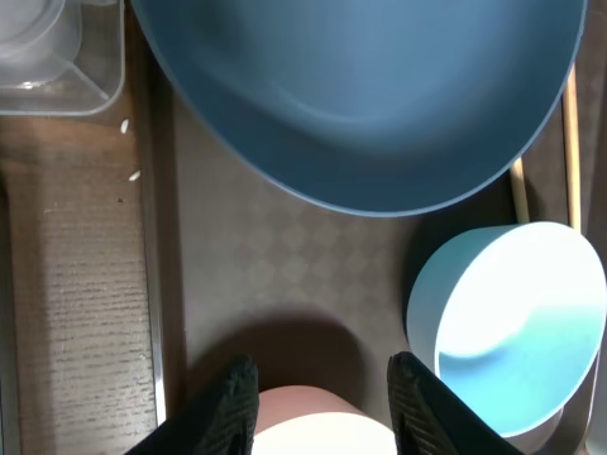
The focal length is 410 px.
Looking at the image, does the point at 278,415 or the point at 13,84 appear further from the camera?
the point at 278,415

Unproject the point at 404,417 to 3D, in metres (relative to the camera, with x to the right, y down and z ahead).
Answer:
(0.020, 0.038, 0.081)

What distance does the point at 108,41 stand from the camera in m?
0.168

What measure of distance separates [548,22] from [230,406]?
0.218 m

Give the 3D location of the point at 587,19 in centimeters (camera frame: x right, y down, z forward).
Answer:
(17.7, -13.0, 24.7)

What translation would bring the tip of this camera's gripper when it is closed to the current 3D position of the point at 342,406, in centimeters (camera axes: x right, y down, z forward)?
(1.6, 5.4, 10.4)

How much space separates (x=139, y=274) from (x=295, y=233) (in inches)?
2.98

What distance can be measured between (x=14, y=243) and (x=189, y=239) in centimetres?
6.9

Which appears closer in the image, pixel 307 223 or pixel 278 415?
pixel 278 415

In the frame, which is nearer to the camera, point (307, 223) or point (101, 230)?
point (101, 230)

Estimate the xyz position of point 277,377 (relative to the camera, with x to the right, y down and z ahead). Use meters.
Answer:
(-0.014, 0.080, 0.220)

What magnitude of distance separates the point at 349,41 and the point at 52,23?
0.125m

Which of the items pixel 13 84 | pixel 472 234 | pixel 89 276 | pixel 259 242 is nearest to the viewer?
pixel 13 84

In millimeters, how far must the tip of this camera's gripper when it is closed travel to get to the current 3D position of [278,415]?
104

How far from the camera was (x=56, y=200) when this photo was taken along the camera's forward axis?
17.4 cm

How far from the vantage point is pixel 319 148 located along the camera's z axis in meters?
0.199

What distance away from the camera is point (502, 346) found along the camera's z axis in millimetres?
259

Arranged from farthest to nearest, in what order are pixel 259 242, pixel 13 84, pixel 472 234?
pixel 472 234, pixel 259 242, pixel 13 84

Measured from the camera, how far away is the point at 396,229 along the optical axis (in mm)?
230

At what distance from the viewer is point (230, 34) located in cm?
18.3

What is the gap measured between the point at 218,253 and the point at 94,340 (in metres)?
0.067

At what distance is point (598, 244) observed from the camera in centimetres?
27.9

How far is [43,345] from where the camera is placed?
0.181 m

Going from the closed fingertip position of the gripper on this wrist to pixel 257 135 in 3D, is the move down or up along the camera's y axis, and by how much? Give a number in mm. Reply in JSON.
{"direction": "up", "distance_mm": 74}

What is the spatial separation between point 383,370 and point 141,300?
0.469 feet

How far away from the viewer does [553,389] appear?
0.751 ft

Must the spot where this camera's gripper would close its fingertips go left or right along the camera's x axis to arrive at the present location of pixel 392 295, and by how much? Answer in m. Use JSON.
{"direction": "right", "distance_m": 0.049}
